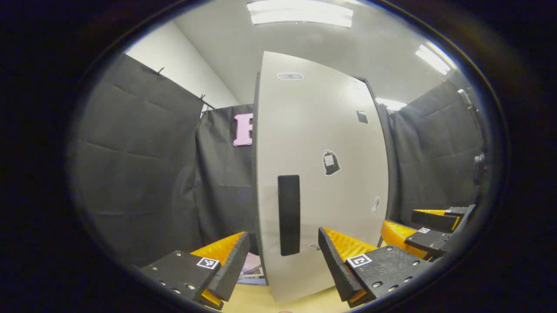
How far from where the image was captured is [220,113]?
1.198 meters

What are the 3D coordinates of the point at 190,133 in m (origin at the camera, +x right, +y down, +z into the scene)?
(-0.745, -0.240, 1.007)

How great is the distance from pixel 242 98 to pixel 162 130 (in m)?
2.372

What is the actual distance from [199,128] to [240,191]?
0.746 meters

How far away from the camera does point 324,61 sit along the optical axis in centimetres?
155.0

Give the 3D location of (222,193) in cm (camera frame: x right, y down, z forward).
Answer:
(-40.7, 29.8, 94.5)

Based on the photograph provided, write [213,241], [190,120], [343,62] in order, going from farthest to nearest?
[343,62] → [190,120] → [213,241]

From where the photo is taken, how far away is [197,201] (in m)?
0.910

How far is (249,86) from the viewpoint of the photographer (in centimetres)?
233.1

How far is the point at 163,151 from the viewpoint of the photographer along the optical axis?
72.6 cm

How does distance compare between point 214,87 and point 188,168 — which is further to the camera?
point 214,87

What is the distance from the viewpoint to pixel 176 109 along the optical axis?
83.7cm

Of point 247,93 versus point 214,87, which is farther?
point 247,93

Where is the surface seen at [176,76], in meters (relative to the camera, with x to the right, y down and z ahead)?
(-1.159, -1.065, 0.995)

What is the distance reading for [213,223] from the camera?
0.870 metres

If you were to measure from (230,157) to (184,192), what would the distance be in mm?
486

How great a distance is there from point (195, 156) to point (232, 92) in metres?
2.098

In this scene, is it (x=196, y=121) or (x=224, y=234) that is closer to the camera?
(x=224, y=234)

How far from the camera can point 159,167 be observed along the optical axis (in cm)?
68.0

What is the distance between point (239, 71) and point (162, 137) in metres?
1.918

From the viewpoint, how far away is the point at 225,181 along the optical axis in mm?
980

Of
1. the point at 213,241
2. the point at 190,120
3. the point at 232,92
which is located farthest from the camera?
the point at 232,92

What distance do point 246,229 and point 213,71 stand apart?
2.553 metres
